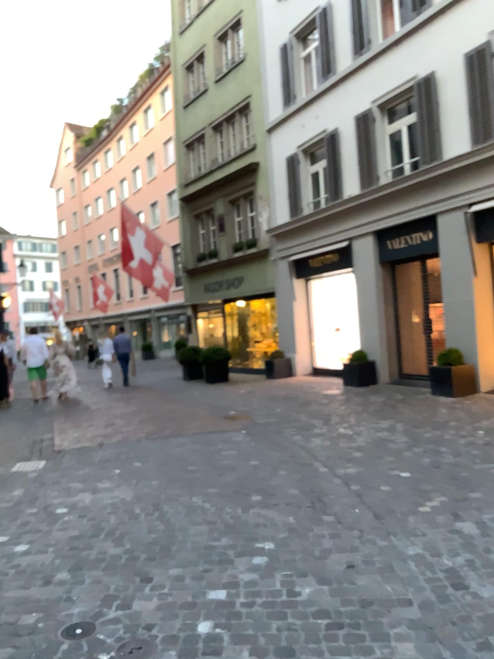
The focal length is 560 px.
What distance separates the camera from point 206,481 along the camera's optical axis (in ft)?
15.9

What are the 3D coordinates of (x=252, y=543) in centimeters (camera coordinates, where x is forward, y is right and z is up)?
(343, 4, -136)

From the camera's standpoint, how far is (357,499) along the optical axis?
4.17 metres

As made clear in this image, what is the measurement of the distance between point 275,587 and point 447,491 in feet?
6.32

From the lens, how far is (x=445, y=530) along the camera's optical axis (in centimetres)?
347

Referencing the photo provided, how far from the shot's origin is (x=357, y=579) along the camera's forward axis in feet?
9.51

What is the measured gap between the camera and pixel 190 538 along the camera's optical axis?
11.7 ft

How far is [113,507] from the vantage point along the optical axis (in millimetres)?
4270

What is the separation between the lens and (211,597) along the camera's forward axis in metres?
2.78

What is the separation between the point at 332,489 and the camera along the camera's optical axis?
4.46m

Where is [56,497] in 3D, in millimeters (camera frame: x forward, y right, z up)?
(4594, -1566, -1444)

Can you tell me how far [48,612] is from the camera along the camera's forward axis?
8.97ft

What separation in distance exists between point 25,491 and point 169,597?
2.48 meters

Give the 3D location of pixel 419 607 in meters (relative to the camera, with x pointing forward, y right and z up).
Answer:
(2.59, 0.81, -1.33)
